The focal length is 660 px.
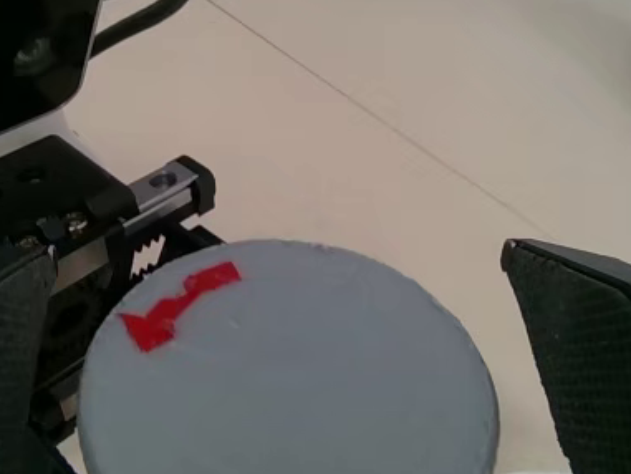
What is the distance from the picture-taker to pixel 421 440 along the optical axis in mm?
68

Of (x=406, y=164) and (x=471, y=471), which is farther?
(x=406, y=164)

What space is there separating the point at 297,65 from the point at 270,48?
3.4 cm

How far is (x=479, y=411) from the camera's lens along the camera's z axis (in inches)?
2.82

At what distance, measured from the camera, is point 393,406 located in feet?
0.23

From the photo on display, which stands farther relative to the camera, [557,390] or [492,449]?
[557,390]

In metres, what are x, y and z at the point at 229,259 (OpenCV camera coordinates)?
(-0.011, 0.003, 0.085)

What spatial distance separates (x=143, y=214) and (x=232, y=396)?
0.235 ft

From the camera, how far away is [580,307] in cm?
8.6

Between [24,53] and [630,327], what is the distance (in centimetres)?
9.5

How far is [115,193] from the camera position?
0.406ft

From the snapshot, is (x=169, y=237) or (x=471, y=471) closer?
(x=471, y=471)

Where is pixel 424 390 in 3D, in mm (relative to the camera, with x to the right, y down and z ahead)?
(11, 16, 72)

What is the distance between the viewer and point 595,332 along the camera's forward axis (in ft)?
0.27

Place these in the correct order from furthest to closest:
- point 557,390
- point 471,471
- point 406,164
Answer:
point 406,164 → point 557,390 → point 471,471

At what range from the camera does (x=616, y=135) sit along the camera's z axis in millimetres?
418

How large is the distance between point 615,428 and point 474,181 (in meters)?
0.31

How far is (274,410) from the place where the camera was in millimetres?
68

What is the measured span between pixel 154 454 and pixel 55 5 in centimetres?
7.1

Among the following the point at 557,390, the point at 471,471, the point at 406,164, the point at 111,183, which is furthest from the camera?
the point at 406,164

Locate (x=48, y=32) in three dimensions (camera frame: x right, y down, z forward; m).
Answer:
(-0.044, -0.034, 0.101)

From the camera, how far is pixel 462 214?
357 mm
